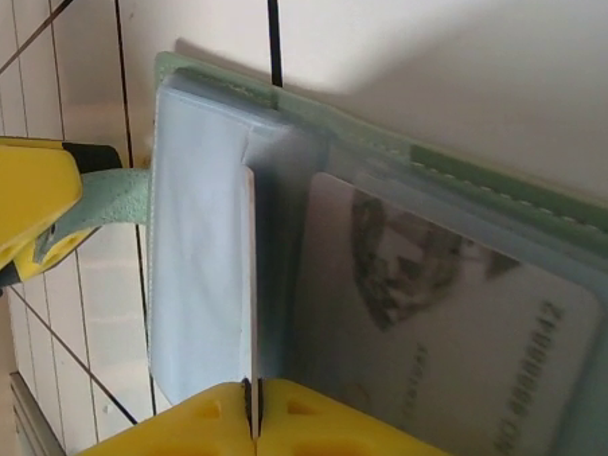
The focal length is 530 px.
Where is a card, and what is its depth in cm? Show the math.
Pixel: (428, 328)
Edge pixels: (296, 293), (564, 410)
Size in the image = √((564 - 296)² + (410 - 293)²) = 292 px
Physical size ≈ 5.1 cm
Distance from the camera = focal length × physical size / size in the image = 530 × 5.1 / 292 = 9.3 cm
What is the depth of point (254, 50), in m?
0.130
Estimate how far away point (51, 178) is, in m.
0.153
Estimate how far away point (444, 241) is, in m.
0.080
